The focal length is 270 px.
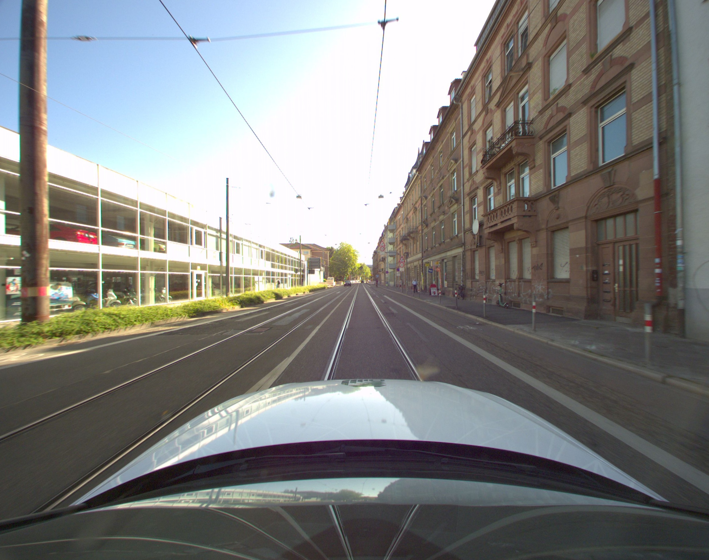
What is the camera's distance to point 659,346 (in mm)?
5601

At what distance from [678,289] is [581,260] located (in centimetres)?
300

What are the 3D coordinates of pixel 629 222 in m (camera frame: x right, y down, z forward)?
(7.96, -1.62, 7.83)

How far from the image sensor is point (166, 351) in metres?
5.85

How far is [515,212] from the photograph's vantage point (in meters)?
11.6

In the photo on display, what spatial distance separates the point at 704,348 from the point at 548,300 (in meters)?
5.44

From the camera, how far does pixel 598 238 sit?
8.93m

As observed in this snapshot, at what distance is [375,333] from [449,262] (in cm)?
1681

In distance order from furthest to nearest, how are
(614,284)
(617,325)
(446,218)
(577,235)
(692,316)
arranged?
(446,218)
(577,235)
(614,284)
(617,325)
(692,316)

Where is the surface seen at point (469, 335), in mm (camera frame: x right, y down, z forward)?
(3069, 1565, 7408)

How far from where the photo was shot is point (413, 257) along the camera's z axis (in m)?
38.3

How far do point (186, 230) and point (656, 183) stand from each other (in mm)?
28263

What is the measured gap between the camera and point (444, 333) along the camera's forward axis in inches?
305

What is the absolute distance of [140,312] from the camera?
9.74 meters

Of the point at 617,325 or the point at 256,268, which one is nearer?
the point at 617,325

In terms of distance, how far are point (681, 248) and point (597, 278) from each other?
2.67 meters

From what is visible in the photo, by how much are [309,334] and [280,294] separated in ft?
58.0

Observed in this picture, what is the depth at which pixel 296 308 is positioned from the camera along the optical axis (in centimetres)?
1480

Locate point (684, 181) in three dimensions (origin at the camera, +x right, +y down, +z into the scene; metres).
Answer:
(7.60, -2.23, 6.20)

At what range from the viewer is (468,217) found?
18.6 meters

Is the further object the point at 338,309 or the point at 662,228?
the point at 338,309

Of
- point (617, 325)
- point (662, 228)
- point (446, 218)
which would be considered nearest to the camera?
point (662, 228)

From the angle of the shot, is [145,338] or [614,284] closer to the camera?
[145,338]
